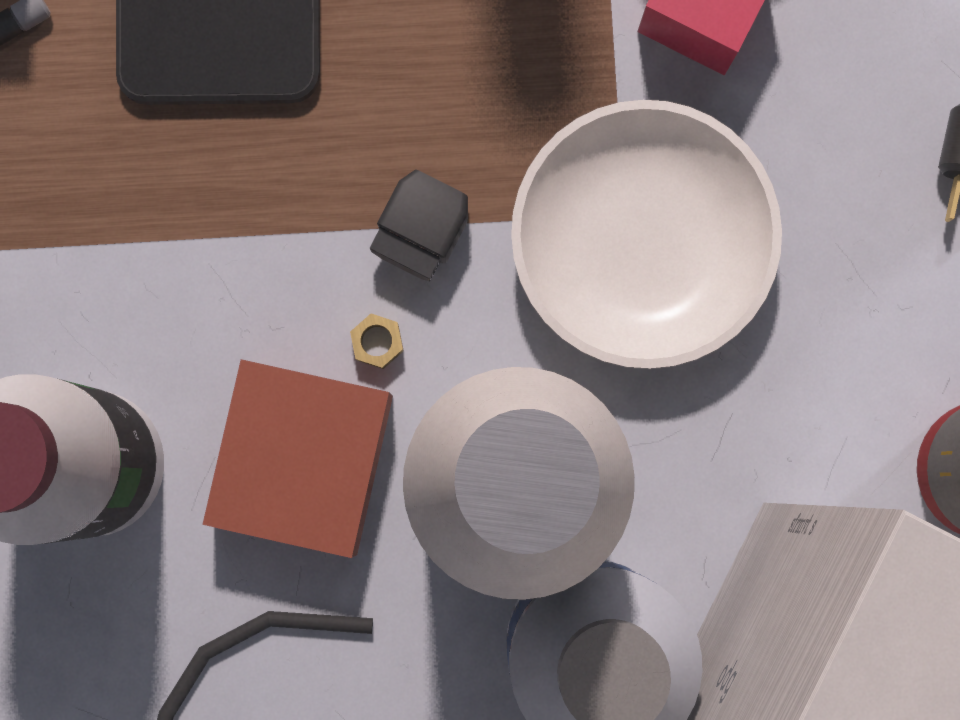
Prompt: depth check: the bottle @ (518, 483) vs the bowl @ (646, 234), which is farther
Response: The bowl.

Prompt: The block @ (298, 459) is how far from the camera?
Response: 577 mm.

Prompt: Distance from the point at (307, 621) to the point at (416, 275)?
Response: 120 mm.

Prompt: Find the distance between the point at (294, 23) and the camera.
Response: 604 mm.

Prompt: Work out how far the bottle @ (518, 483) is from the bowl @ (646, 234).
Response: 246 mm.

